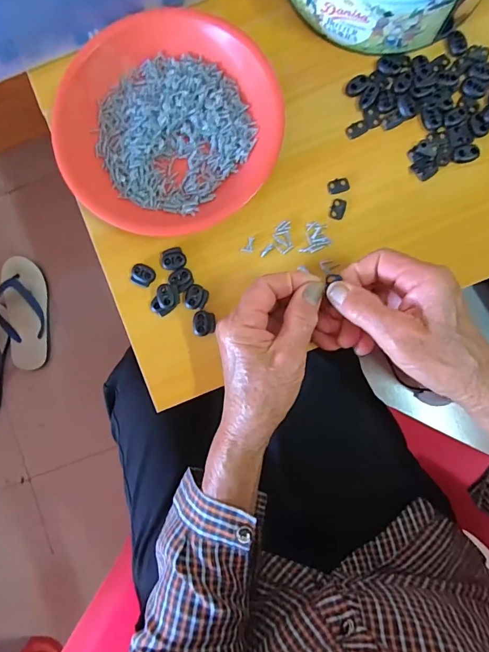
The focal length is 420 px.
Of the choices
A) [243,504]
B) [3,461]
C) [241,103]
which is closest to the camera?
[243,504]

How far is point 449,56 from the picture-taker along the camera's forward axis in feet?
1.210

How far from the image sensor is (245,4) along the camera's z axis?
0.373m

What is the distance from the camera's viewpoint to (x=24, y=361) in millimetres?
836

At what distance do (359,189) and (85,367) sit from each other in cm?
71.9

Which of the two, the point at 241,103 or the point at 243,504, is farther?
the point at 241,103

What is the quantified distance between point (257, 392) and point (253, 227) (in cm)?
15.1

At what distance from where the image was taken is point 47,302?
85.5 cm

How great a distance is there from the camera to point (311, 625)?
0.329 m

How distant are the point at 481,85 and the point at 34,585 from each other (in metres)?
1.066

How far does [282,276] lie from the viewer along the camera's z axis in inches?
12.30

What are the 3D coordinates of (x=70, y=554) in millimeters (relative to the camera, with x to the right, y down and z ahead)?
(-349, 455, 830)

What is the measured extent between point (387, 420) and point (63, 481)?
69.4 cm

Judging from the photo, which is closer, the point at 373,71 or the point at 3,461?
the point at 373,71

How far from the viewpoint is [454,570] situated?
40.1cm

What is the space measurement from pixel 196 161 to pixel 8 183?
683 millimetres

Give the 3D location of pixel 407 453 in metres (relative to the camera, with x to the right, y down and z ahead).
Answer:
(0.178, 0.139, 0.467)

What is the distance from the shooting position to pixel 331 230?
1.201ft

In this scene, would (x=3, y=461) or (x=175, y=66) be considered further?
(x=3, y=461)

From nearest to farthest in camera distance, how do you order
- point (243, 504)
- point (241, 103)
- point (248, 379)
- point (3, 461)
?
point (248, 379) → point (243, 504) → point (241, 103) → point (3, 461)

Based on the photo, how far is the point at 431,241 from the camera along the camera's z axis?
36.8 centimetres

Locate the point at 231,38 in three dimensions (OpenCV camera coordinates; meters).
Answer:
(-0.011, -0.246, 0.347)

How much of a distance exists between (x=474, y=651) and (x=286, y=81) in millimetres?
470
